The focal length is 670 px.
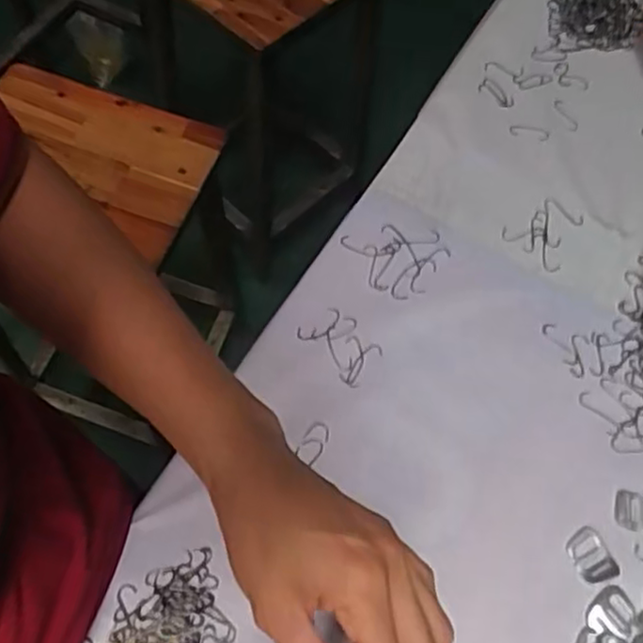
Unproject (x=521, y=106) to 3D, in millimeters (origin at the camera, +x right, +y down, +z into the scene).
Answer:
(197, -213, 655)

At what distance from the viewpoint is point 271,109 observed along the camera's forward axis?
4.730ft

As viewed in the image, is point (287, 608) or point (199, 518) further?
point (199, 518)

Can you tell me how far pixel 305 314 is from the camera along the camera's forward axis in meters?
0.53

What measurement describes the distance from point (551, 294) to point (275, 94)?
3.300 ft

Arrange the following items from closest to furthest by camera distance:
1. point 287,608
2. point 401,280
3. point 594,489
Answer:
point 287,608, point 594,489, point 401,280

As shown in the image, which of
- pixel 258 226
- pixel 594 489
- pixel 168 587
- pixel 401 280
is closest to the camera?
pixel 168 587

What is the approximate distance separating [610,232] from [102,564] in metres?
0.48

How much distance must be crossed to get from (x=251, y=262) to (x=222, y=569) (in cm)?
101.2

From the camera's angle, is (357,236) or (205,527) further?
(357,236)

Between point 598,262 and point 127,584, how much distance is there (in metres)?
0.45

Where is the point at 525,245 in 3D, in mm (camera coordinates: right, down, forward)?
(176, -67, 586)

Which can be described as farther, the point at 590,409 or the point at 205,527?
the point at 590,409

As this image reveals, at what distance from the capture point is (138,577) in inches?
17.65

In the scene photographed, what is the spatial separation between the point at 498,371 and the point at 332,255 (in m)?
0.16

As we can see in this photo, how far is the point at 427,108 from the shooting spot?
2.123ft

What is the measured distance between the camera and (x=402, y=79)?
131.0 cm

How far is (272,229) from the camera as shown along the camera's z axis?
1367 millimetres

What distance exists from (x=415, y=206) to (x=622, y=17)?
37.3 cm

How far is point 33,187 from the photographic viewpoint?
0.33 meters

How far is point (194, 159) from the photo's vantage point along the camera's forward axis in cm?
79.8

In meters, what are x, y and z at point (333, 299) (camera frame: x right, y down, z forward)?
(0.009, -0.019, 0.541)

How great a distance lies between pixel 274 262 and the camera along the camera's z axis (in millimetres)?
1416
